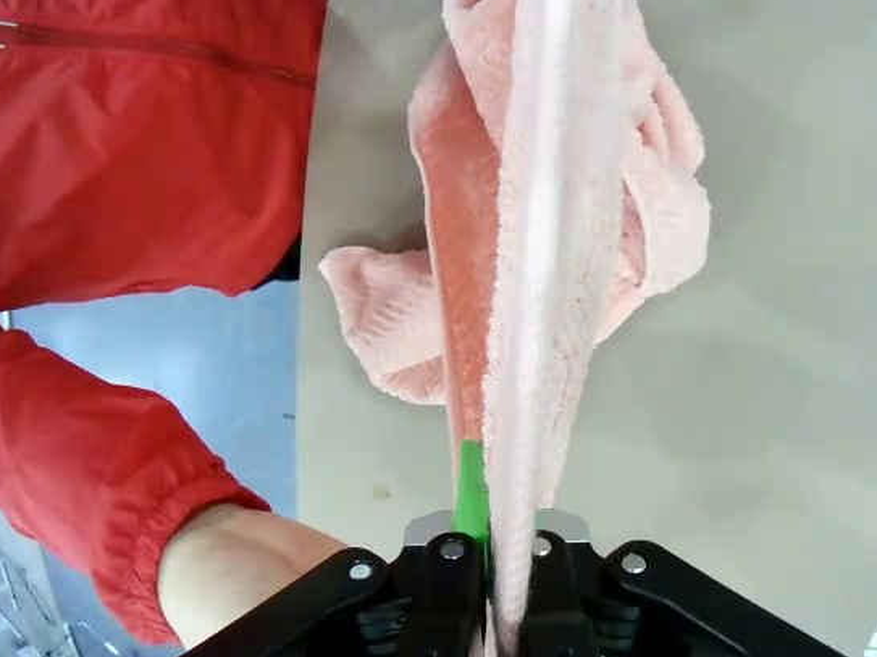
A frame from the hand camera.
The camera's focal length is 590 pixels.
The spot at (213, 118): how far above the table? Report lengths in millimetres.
128
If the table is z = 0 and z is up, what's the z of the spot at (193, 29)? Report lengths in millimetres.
163
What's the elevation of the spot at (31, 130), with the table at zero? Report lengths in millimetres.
278
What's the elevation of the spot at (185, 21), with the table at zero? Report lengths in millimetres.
172
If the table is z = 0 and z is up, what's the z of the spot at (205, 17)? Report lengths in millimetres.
153
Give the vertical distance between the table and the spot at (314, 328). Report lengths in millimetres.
0
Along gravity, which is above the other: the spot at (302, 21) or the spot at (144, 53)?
spot at (144, 53)
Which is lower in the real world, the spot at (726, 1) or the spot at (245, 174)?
spot at (726, 1)
